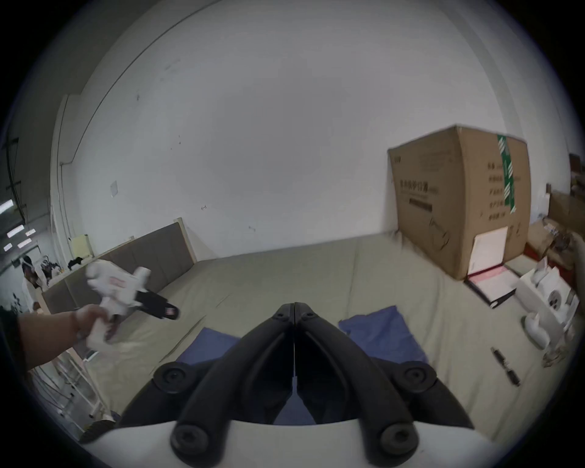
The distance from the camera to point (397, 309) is 39.6 cm.
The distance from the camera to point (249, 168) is 100.6 cm.
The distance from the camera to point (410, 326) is 32.5 cm.
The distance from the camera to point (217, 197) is 109.8 cm.
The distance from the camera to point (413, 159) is 58.8 cm.
